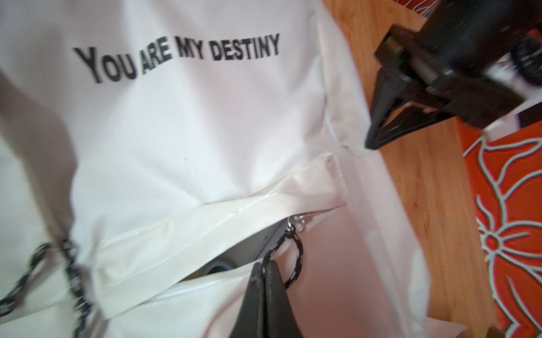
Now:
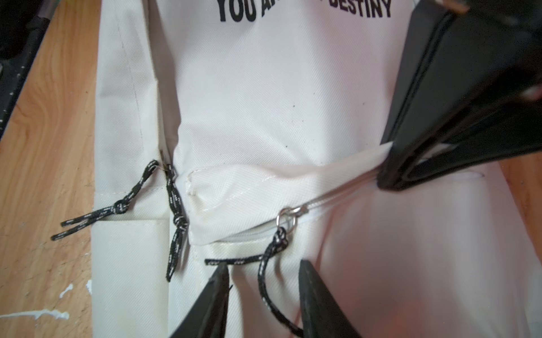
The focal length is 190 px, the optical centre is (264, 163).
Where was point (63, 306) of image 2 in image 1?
out of view
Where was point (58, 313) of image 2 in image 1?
out of view
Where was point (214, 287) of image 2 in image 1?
on the gripper
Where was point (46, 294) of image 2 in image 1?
out of view
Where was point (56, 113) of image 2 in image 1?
out of view
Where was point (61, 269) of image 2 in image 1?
out of view
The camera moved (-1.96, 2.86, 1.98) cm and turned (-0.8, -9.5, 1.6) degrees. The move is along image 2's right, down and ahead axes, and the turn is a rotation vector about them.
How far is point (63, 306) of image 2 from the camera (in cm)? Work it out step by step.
Match in image 1: out of view, so can't triangulate
Depth ~ 14.7 cm
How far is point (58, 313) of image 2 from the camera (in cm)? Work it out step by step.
Match in image 1: out of view, so can't triangulate
Depth ~ 14.6 cm
